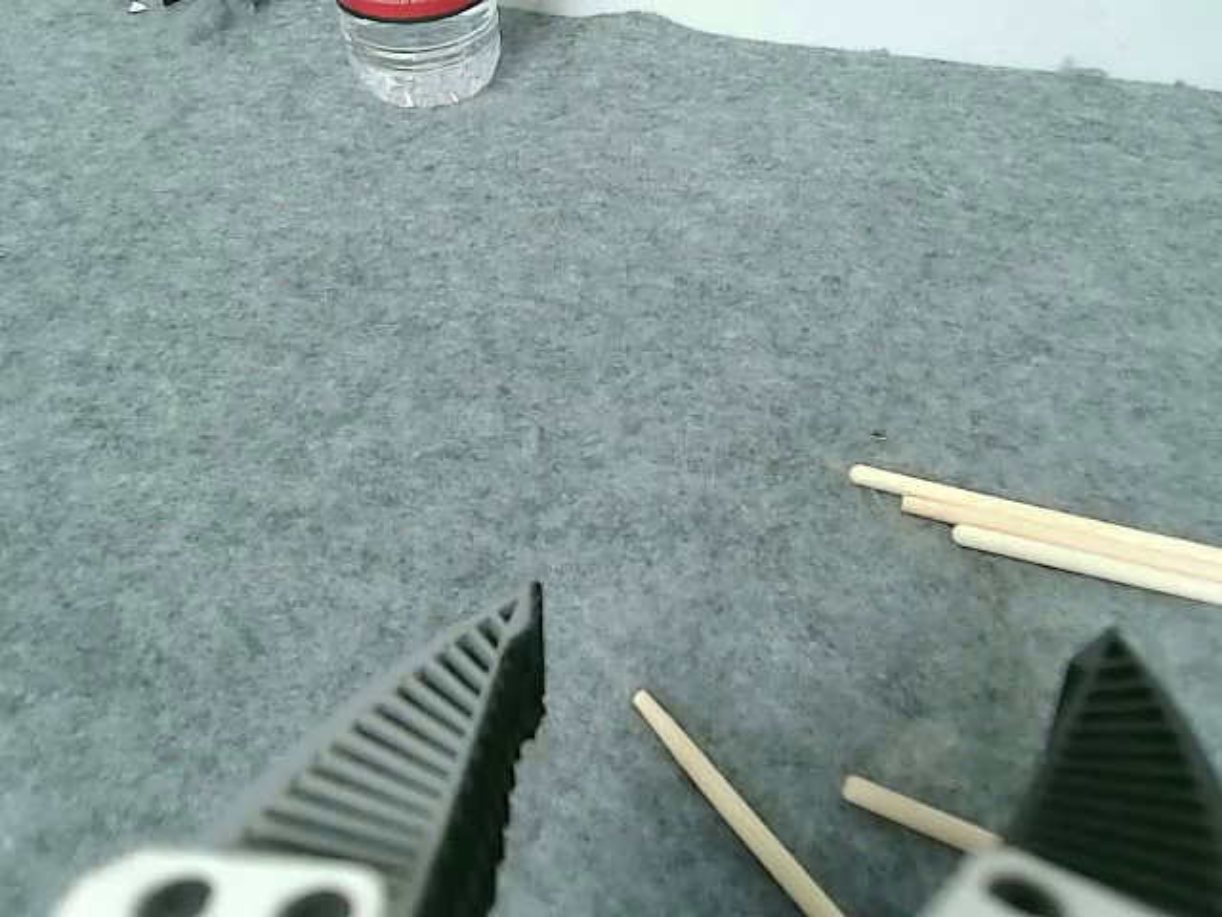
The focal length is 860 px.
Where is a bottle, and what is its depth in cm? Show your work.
Position in the image: (421, 37)
Edges: (348, 54), (501, 54)
Span in pixels = 501 - 348 = 153 px
Real span: about 5.3 cm
Depth = focal length * real span / span in pixels = 860 * 5.3 / 153 = 29.8 cm
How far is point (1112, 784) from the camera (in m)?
0.086
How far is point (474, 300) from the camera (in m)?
0.248
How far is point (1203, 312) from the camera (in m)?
0.246
